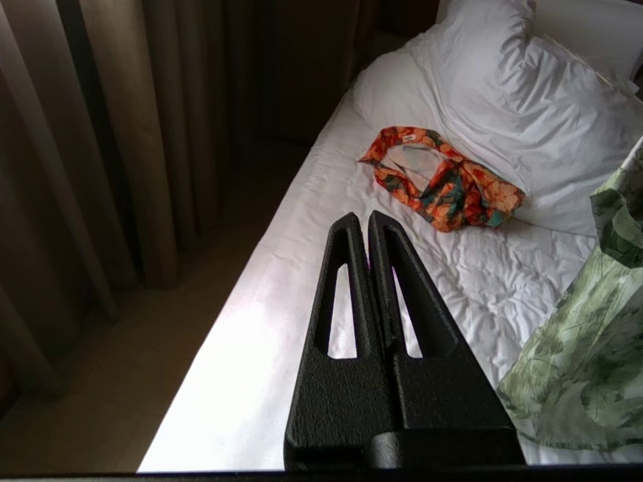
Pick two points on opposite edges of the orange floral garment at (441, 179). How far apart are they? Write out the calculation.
Physical span ≈ 19.9 cm
Edges: (419, 213), (460, 153)
Span in pixels = √((460 − 419)² + (213 − 153)²) = 73 px
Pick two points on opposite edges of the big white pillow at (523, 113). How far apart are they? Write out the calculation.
Physical span ≈ 35.1 cm
Edges: (481, 162), (573, 57)
Span in pixels = √((573 − 481)² + (162 − 57)²) = 140 px
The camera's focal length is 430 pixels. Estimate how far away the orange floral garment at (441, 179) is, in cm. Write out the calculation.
Depth = focal length × physical span ÷ span in pixels = 430 × 19.9 ÷ 73 = 117.2 cm
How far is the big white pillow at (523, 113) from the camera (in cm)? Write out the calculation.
Depth = focal length × physical span ÷ span in pixels = 430 × 35.1 ÷ 140 = 107.8 cm
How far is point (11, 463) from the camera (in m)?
1.134
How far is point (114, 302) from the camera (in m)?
1.482
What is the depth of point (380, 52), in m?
1.708
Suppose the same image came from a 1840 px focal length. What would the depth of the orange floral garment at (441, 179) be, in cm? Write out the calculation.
Depth = focal length × physical span ÷ span in pixels = 1840 × 19.9 ÷ 73 = 501.6 cm
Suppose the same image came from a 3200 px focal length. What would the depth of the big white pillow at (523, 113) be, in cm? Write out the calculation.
Depth = focal length × physical span ÷ span in pixels = 3200 × 35.1 ÷ 140 = 802.3 cm
